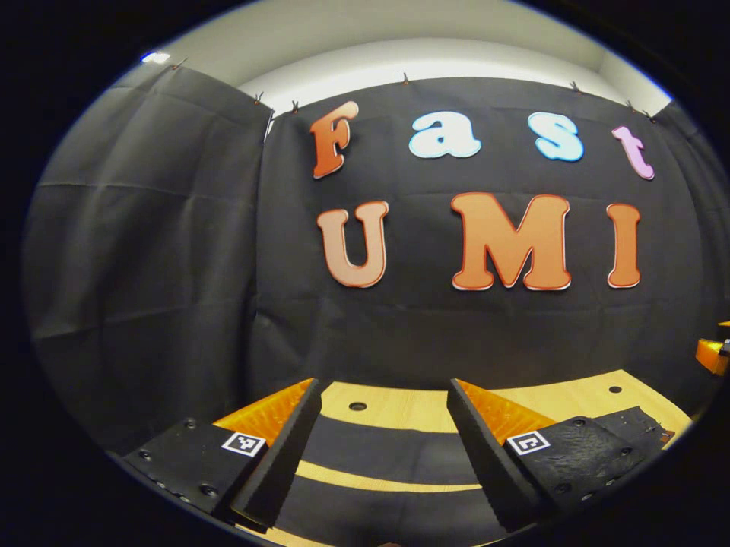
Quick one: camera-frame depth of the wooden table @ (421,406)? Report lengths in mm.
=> About 526 mm.
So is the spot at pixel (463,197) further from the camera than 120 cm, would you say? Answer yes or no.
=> No.
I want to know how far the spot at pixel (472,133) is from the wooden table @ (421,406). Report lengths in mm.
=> About 854 mm.
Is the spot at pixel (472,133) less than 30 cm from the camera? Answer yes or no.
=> No.
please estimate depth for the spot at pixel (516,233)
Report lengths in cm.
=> About 50.1 cm.
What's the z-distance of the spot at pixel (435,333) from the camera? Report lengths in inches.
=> About 24.8 in.
